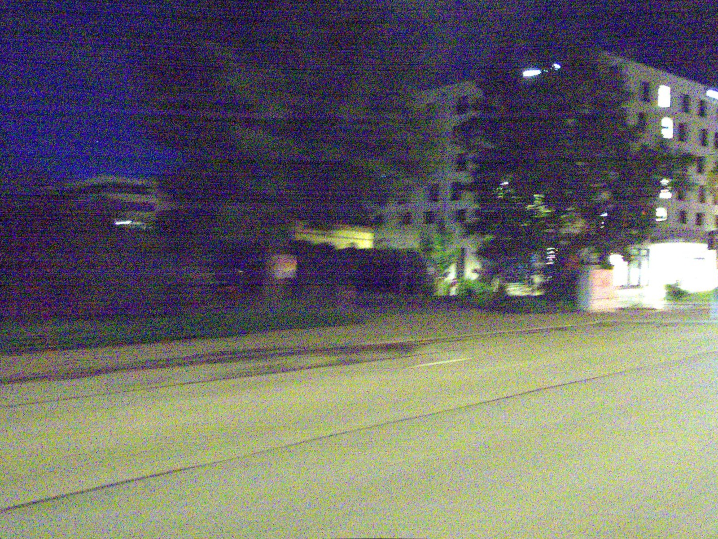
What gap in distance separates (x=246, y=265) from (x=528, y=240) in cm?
1231

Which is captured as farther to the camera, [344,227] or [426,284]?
[344,227]

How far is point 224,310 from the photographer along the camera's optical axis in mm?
9796

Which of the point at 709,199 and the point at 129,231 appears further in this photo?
the point at 709,199

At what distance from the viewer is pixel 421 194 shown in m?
48.1

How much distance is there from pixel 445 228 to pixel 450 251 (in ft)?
7.42

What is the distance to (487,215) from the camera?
1699 centimetres

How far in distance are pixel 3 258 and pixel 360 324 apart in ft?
34.0

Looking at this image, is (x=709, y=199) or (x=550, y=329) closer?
(x=550, y=329)

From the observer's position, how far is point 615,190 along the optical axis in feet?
54.8

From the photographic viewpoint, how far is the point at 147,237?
9.03 metres

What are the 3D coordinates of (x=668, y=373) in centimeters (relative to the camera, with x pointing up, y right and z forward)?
(-146, 451, 622)

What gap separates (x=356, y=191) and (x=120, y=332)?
6510mm

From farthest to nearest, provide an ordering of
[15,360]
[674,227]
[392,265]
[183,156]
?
[674,227] > [392,265] > [183,156] > [15,360]

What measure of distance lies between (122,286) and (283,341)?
124 inches

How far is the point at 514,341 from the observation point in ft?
29.5

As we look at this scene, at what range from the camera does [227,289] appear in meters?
19.2

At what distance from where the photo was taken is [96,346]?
7.78 meters

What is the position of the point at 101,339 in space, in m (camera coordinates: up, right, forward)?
(-1.19, -4.54, 8.01)

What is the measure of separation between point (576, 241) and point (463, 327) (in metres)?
10.9

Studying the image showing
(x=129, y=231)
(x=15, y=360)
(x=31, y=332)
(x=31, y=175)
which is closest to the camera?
(x=15, y=360)

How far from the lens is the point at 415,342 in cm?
879

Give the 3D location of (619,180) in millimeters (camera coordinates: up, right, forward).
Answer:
(3123, 9493, 15678)
